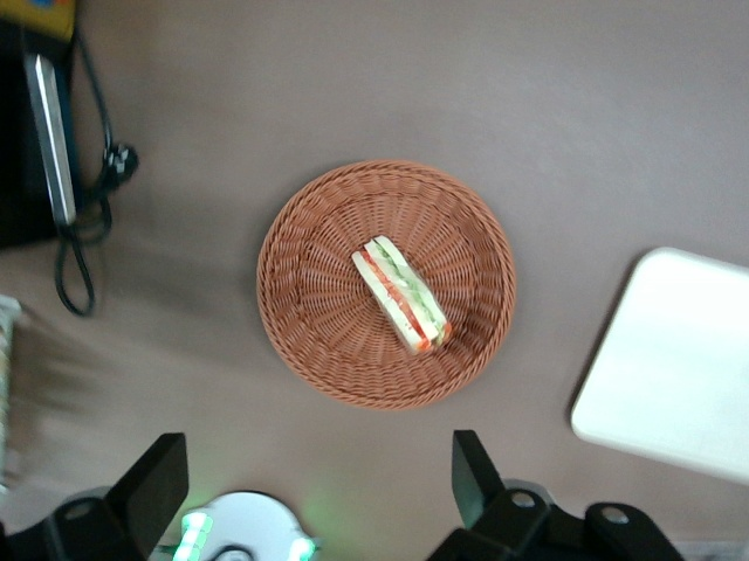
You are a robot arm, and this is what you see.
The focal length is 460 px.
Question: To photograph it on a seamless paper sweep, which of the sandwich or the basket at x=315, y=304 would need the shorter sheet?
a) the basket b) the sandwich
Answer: b

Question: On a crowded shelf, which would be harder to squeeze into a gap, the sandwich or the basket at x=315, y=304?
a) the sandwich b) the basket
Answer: b

